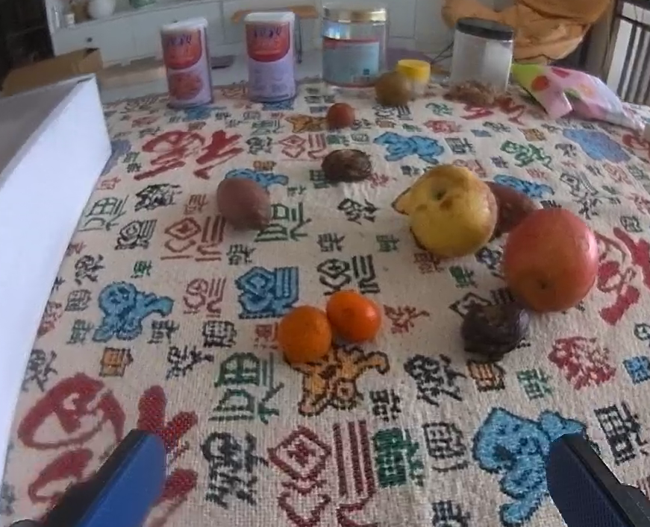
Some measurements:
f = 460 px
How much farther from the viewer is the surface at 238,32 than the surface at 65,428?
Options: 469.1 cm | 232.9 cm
232.9 cm
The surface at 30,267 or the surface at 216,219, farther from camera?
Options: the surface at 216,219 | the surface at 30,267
the surface at 216,219
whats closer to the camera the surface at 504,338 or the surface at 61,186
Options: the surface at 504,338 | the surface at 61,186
the surface at 504,338
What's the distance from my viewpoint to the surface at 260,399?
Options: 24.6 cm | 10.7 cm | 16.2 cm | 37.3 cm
24.6 cm
